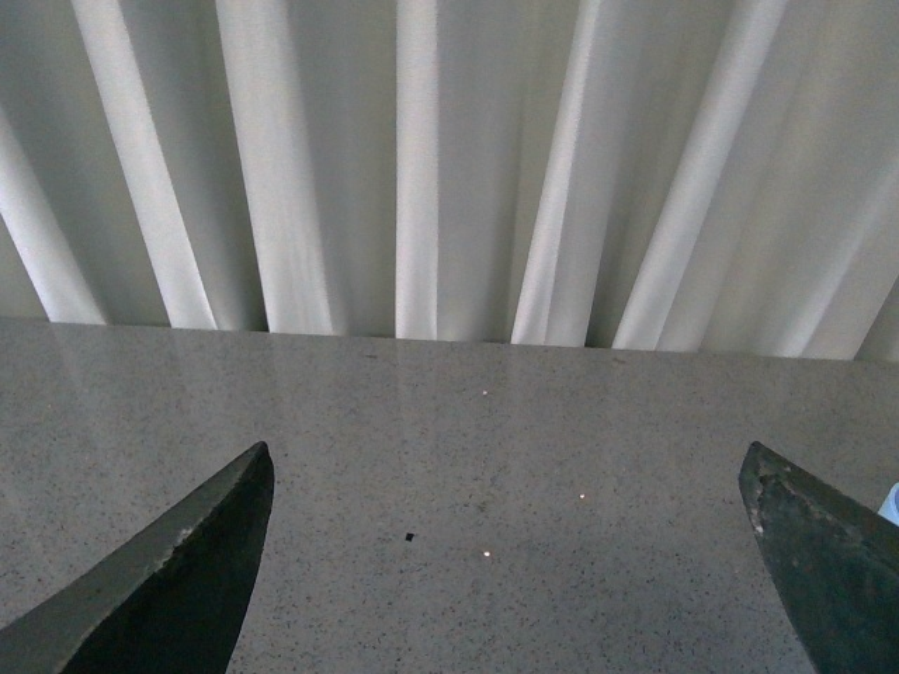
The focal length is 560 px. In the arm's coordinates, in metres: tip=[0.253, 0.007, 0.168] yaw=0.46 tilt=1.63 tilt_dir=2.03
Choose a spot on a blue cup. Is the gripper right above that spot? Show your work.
Blue cup: at (891, 504)
Going straight down, the gripper lands: below the picture
Gap right in the picture: about 0.270 m
Gap up in the picture: about 0.183 m
Picture right, in the arm's axes = (cos(yaw), sin(yaw)) = (cos(0.46), sin(0.46)) = (0.896, 0.444)
Picture up, in the arm's axes = (-sin(yaw), cos(yaw)) = (-0.444, 0.896)
Move = gap right * picture right + gap up * picture up = 0.270 * (0.896, 0.444) + 0.183 * (-0.444, 0.896) = (0.161, 0.284) m
Goal = tip + move = (0.253, 0.007) + (0.161, 0.284) = (0.414, 0.291) m
Length of the move = sqrt(0.161^2 + 0.284^2) = 0.326 m
Lined up (within 0.02 m)? 0.326 >= 0.02, so no
